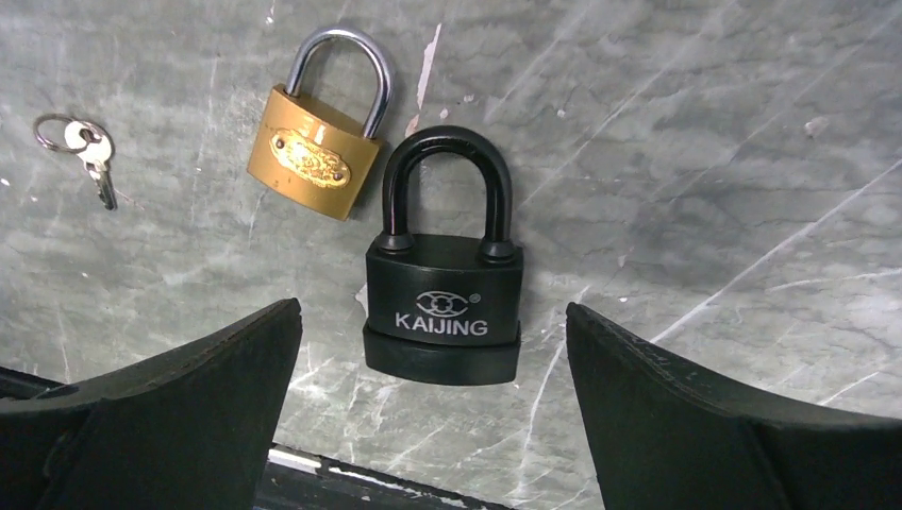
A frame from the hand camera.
(1) Horizontally speaking, is the brass padlock seen at x=313, y=154 right of the tool tip? True or false?
Solution: false
(2) How much more must the gripper move forward for its fingers to be level with the brass padlock seen at x=313, y=154?
Solution: ~35 mm
(3) Quick one: fingertip distance to the black padlock seen at x=445, y=303?
Solution: ~5 mm
